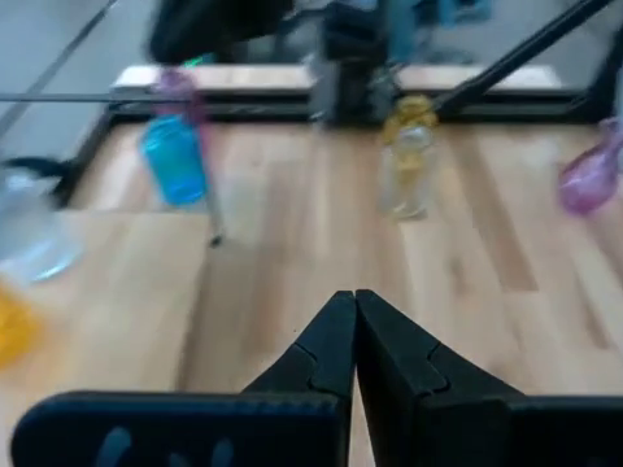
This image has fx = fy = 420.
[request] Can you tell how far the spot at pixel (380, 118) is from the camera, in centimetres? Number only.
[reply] 61.5
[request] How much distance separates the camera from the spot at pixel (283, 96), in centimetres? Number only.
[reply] 66.1
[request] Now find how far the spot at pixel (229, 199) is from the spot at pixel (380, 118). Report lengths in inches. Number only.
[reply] 10.0
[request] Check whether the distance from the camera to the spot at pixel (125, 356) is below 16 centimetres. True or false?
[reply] False.
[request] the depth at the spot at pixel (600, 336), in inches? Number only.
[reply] 15.3
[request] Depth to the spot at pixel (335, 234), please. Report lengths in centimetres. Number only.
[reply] 48.5
